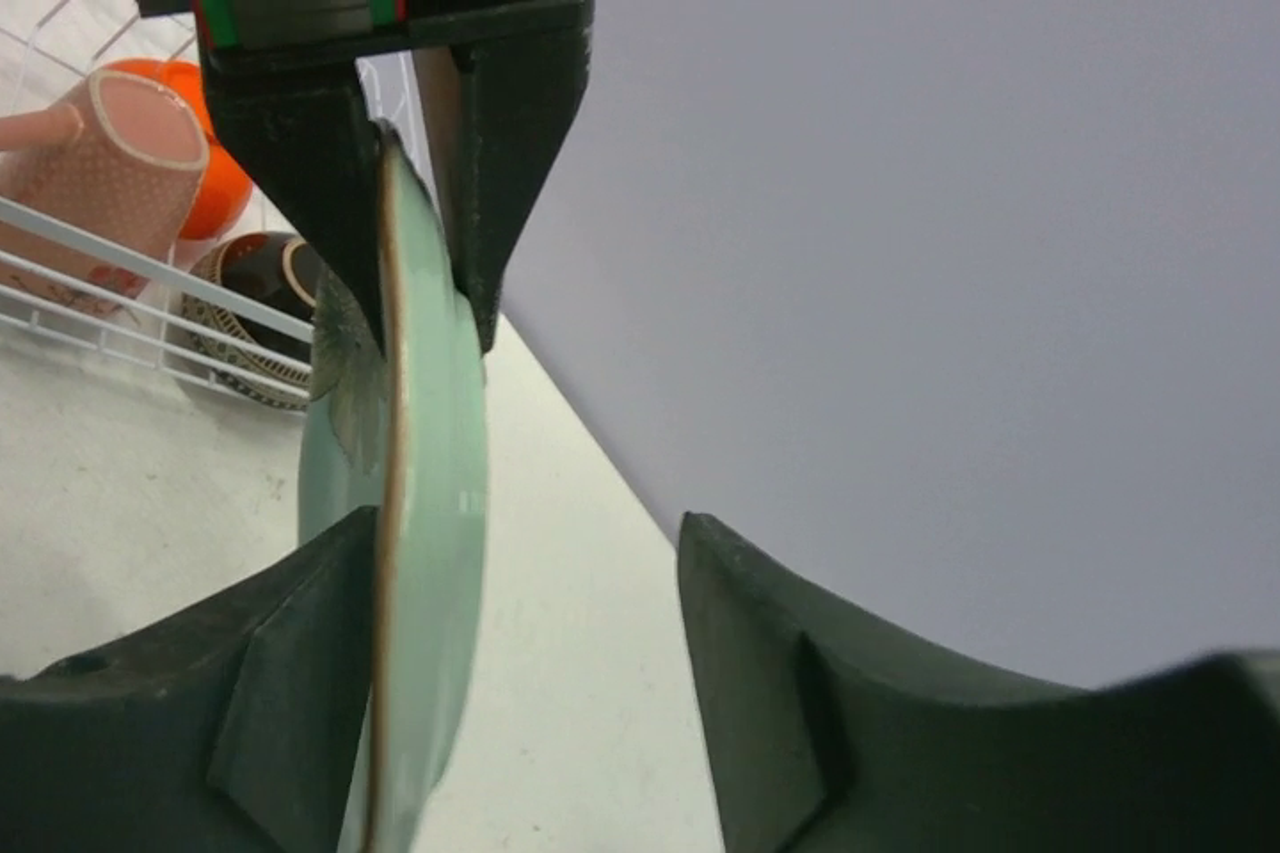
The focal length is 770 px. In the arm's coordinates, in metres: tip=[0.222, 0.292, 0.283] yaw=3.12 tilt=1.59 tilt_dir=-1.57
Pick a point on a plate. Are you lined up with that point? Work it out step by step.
Plate: pixel (420, 445)
Where the gripper would land if it went straight down: (6, 810)
Gap right in the picture ≈ -0.038 m (as if seen from straight overhead; perspective puts the point's pixel right of the landing spot)
Gap up in the picture ≈ -0.012 m (as if seen from straight overhead; perspective puts the point's pixel above the landing spot)
Picture right, in the arm's axes = (cos(yaw), sin(yaw)) = (cos(3.12), sin(3.12)) = (-1.000, 0.022)
Picture up, in the arm's axes = (-sin(yaw), cos(yaw)) = (-0.022, -1.000)
Move = gap right × picture right + gap up × picture up = -0.038 × (-1.000, 0.022) + (-0.012) × (-0.022, -1.000) = (0.038, 0.011) m
Target = tip + move = (0.222, 0.292) + (0.038, 0.011) = (0.260, 0.303) m
Length of the move = √(0.038² + 0.011²) = 0.040 m
Lined up (within 0.02 m)? 0.040 ≥ 0.02, so no
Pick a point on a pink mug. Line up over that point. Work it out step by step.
Pink mug: pixel (93, 169)
Where the gripper would land if it went straight down: (6, 810)
Gap right in the picture ≈ -0.097 m (as if seen from straight overhead; perspective puts the point's pixel right of the landing spot)
Gap up in the picture ≈ 0.204 m
Picture right, in the arm's axes = (cos(yaw), sin(yaw)) = (cos(3.12), sin(3.12)) = (-1.000, 0.022)
Picture up, in the arm's axes = (-sin(yaw), cos(yaw)) = (-0.022, -1.000)
Move = gap right × picture right + gap up × picture up = -0.097 × (-1.000, 0.022) + 0.204 × (-0.022, -1.000) = (0.093, -0.206) m
Target = tip + move = (0.222, 0.292) + (0.093, -0.206) = (0.315, 0.086) m
Length of the move = √(0.093² + (-0.206)²) = 0.226 m
Lined up already (within 0.02 m)? 0.226 ≥ 0.02, so no
